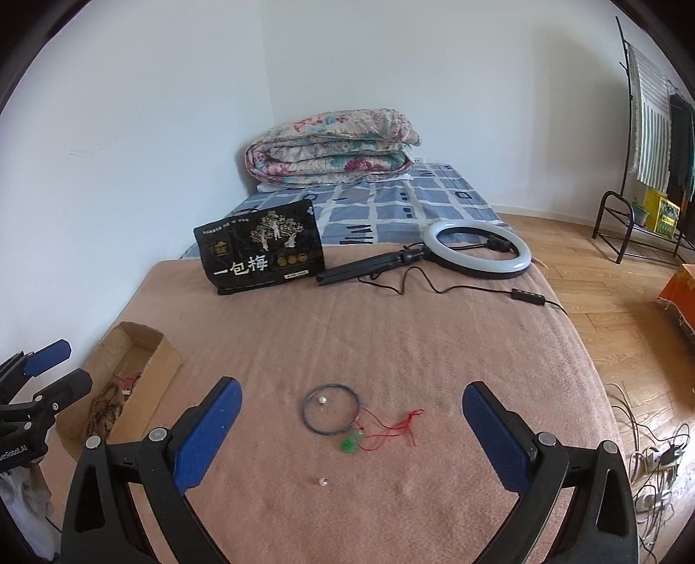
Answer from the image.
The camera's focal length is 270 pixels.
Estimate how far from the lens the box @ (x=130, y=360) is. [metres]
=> about 0.367 m
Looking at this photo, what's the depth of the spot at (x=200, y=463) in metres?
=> about 0.067 m
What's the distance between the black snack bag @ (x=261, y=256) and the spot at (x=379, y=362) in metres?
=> about 0.297 m
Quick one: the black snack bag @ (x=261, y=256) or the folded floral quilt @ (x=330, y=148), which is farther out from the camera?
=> the folded floral quilt
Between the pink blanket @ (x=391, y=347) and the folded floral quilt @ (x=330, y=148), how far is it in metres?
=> about 0.944 m
